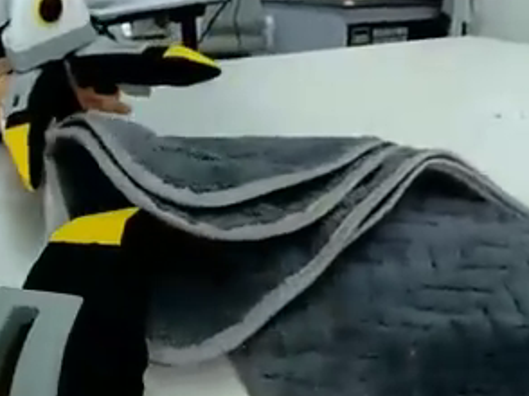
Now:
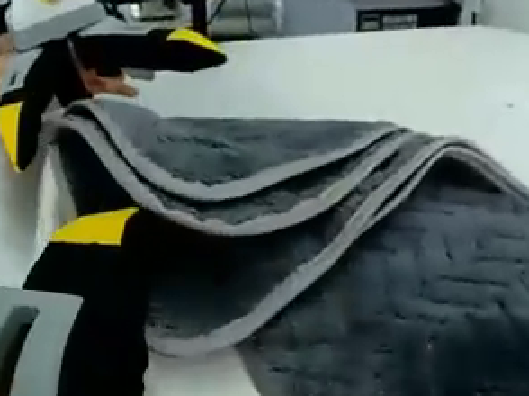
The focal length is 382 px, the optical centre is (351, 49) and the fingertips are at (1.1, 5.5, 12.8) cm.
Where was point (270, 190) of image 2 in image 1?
[258, 201]
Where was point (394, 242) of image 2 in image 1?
[380, 253]
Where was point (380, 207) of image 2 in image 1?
[365, 220]
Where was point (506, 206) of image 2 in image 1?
[491, 215]
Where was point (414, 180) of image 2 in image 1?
[397, 193]
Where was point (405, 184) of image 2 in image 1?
[389, 197]
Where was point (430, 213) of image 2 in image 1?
[415, 224]
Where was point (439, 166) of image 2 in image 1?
[423, 178]
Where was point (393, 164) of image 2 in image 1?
[376, 178]
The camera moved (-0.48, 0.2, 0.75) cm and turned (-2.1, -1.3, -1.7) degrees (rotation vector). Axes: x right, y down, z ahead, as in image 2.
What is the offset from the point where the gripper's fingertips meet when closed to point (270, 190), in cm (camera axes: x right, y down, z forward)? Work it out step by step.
Match in image 1: (258, 201)
Lens distortion: too large to triangulate
Estimated depth ≈ 14.8 cm
Right of the camera ≈ -3.3 cm
Down from the camera ≈ 5.8 cm
From the fingertips = (right, down, depth) − fingertips = (-3.3, 5.8, 14.8) − (1.1, 5.5, 12.8) = (-4.4, 0.3, 2.0) cm
Between the fingers? no
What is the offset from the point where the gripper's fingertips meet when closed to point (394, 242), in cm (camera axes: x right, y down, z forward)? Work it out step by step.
Match in image 1: (380, 253)
Lens distortion: too large to triangulate
Estimated depth ≈ 15.4 cm
Right of the camera ≈ 1.9 cm
Down from the camera ≈ 8.6 cm
From the fingertips = (right, down, depth) − fingertips = (1.9, 8.6, 15.4) − (1.1, 5.5, 12.8) = (0.8, 3.1, 2.6) cm
Between the fingers? no
